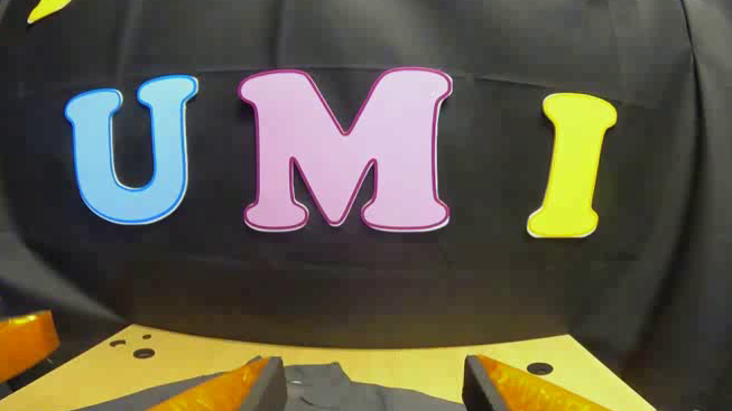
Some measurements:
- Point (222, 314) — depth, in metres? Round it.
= 0.72
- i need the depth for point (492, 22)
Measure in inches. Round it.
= 23
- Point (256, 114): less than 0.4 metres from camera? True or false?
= false
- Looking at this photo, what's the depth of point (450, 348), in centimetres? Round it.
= 77
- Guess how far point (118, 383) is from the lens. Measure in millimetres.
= 491
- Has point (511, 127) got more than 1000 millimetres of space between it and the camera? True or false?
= false
